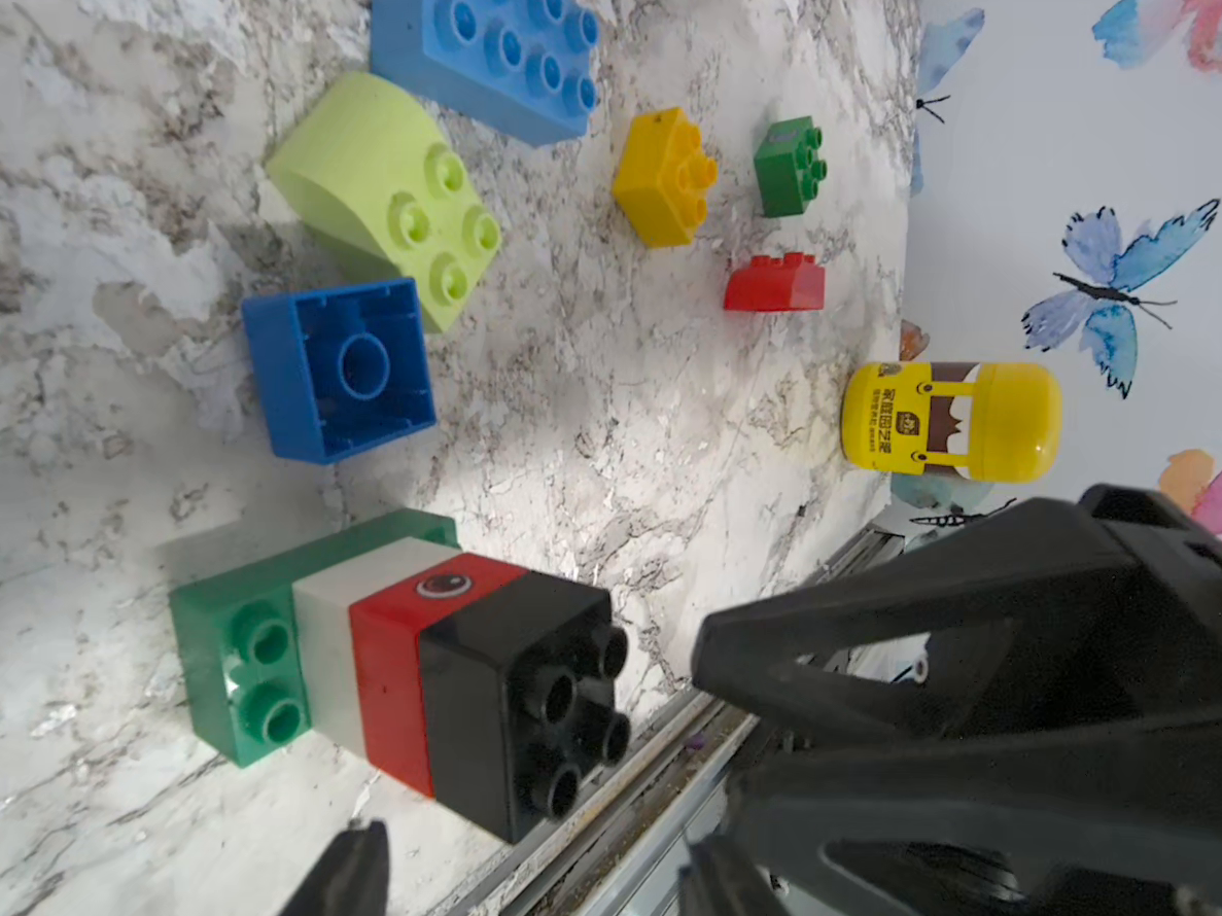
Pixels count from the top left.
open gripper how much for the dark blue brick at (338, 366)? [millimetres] 37 millimetres
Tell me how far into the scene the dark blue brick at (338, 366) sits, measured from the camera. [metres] 0.145 metres
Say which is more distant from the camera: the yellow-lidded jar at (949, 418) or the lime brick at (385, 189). the yellow-lidded jar
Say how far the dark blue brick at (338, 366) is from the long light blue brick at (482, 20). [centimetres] 8.7 centimetres
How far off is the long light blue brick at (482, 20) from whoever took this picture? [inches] 6.5 inches
